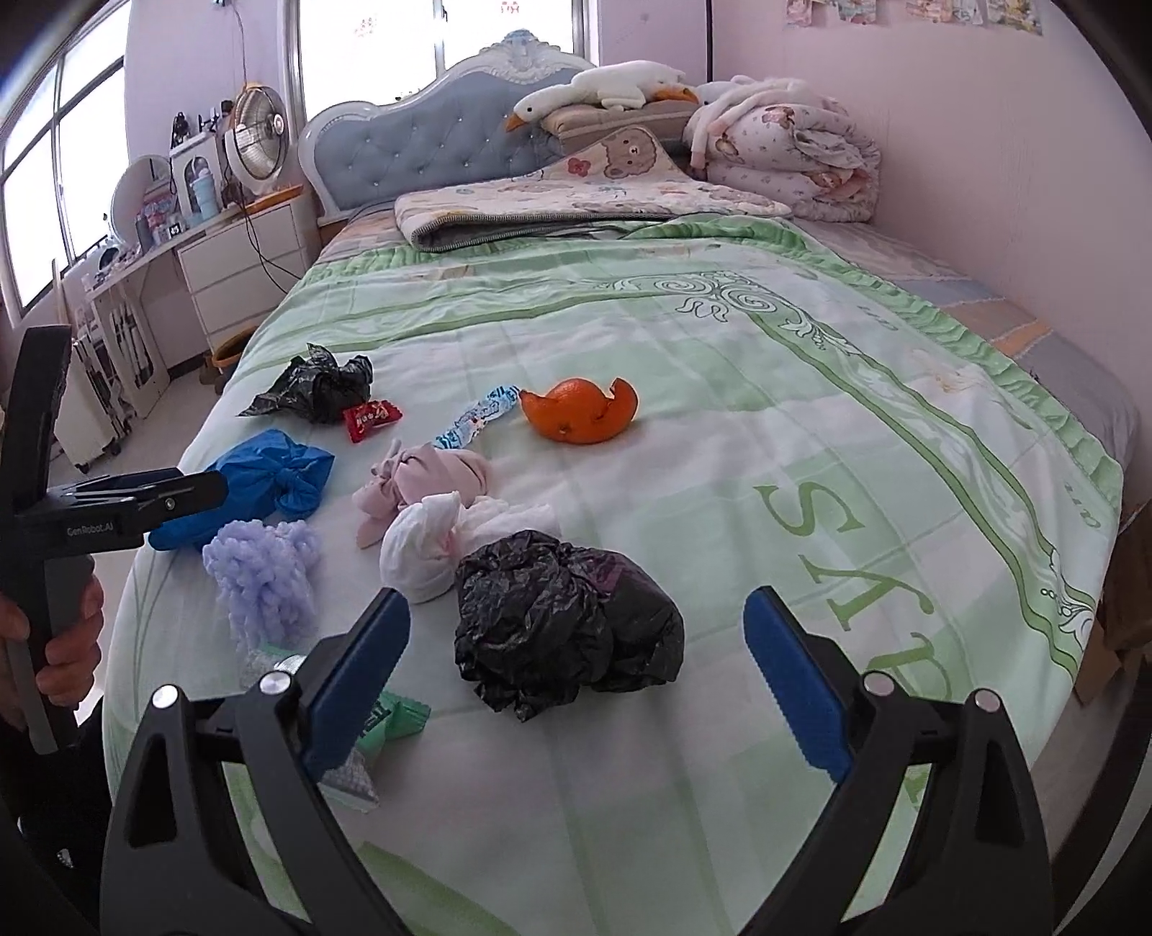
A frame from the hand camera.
Q1. In the camera's frame, with x forward, y right, z down, what is the (x, y, z) position of the green wrapper in millimetres?
A1. (136, -70, 95)

Q2. How many millimetres is the orange peel from the camera along each axis? The axes are x forward, y right, z down; give signed x, y, z.
A2. (269, 0, -34)

